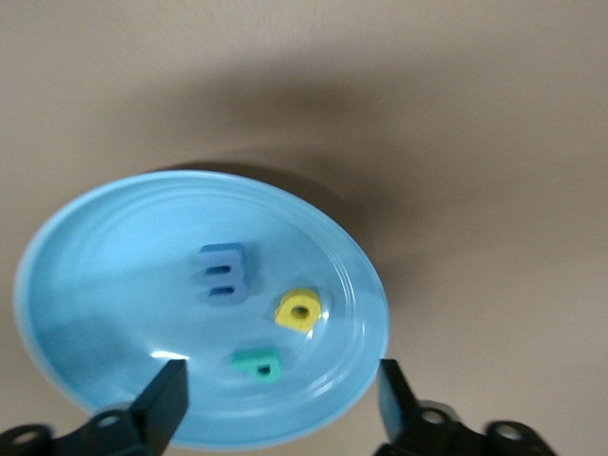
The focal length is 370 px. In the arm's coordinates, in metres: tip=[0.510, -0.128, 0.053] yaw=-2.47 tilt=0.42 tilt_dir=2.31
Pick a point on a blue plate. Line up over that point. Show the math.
Blue plate: at (115, 298)
Where the gripper would land: (285, 300)
Offset right in the image ≈ -0.096 m
Offset up in the image ≈ 0.002 m
Image right, in the arm's axes = (cos(yaw), sin(yaw)) = (cos(-2.47), sin(-2.47)) = (-0.783, -0.622)
Image up, in the arm's axes = (-sin(yaw), cos(yaw)) = (0.622, -0.783)
Move = offset right · image right + offset up · image up = -0.096 · (-0.783, -0.622) + 0.002 · (0.622, -0.783) = (0.076, 0.058) m
New position = tip + move = (0.510, -0.128) + (0.076, 0.058) = (0.586, -0.070) m
Length of the move = √(0.076² + 0.058²) = 0.096 m
Lined up before the move (within 0.02 m)? 0.096 ≥ 0.02, so no
